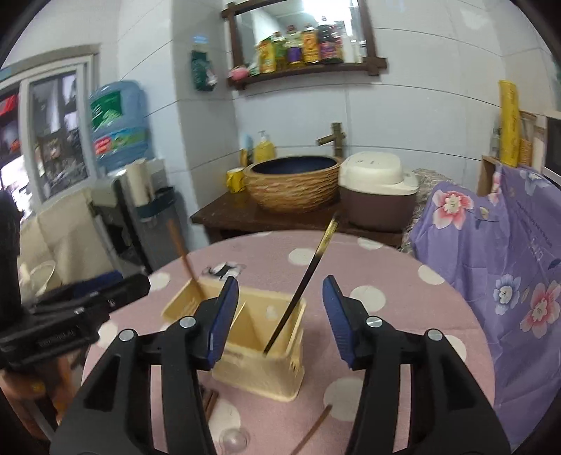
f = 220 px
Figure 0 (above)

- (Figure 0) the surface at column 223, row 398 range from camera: 9.1 inches
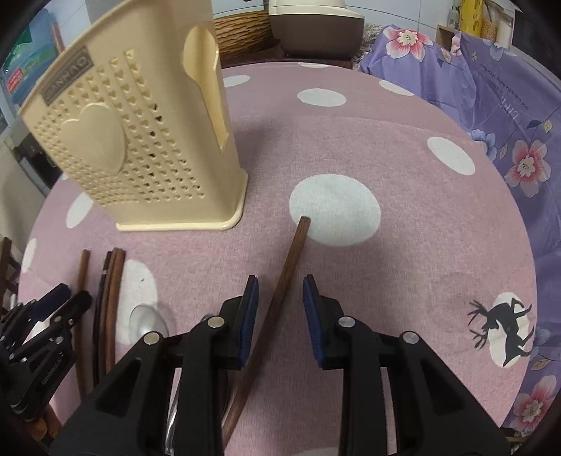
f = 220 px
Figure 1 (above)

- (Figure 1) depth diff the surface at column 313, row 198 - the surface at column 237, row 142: -2.0 inches
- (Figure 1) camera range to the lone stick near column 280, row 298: 5.0 inches
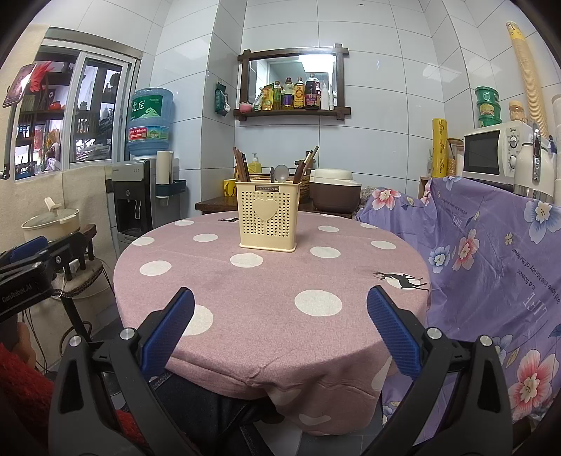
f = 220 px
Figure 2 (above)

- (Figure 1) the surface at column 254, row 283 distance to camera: 4.4 inches
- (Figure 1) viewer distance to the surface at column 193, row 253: 6.0 inches
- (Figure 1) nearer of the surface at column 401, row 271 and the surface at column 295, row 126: The surface at column 401, row 271
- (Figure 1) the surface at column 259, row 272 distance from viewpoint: 5.5 inches
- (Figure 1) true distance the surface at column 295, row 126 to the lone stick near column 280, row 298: 7.4 inches
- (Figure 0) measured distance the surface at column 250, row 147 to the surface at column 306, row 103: 14.7 inches
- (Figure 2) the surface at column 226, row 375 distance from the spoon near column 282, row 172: 16.8 inches
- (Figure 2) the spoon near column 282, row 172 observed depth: 19.5 inches
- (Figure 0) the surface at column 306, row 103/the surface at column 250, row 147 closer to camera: The surface at column 306, row 103
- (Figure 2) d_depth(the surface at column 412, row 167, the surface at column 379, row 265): 30.1 inches
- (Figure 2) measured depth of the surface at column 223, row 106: 44.4 inches
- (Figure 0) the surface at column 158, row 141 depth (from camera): 32.0 inches
